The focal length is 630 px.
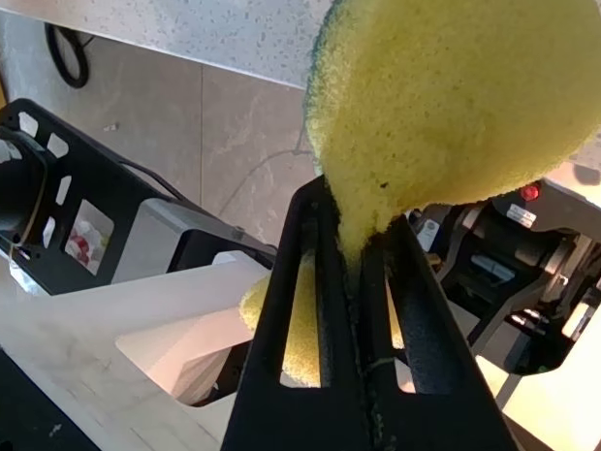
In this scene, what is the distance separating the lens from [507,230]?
3.366 feet

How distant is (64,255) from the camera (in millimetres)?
590

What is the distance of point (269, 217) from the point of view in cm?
161.2

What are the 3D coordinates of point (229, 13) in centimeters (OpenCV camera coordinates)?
(-4.6, -13.5, 39.6)

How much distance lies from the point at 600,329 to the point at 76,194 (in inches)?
30.73

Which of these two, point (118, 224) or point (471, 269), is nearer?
point (118, 224)

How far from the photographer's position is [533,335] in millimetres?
1116

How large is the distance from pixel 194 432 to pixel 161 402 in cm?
2.2

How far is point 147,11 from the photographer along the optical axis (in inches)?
17.27

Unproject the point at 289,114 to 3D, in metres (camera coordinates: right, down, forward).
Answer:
(-0.028, -0.263, 1.485)

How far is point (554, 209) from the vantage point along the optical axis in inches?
37.08

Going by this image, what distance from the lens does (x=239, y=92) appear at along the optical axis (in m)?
1.57

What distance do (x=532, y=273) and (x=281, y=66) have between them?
76.3cm

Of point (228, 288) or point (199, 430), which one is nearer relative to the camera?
point (199, 430)

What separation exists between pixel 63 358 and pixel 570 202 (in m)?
0.82

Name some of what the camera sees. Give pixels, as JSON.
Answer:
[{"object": "yellow sponge", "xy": [458, 60]}]

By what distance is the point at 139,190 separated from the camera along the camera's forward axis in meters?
0.54

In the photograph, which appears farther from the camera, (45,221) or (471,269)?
(471,269)
